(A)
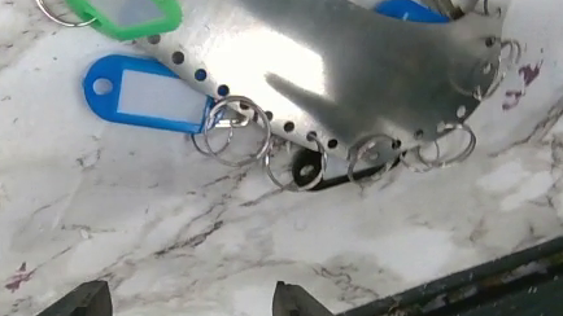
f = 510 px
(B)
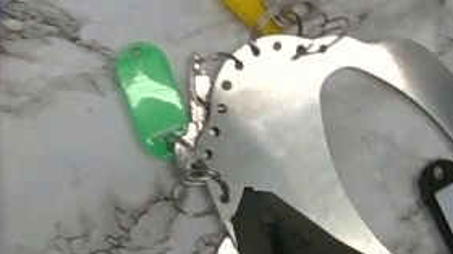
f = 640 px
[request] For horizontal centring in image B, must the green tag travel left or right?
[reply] right
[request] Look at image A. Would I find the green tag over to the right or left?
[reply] left
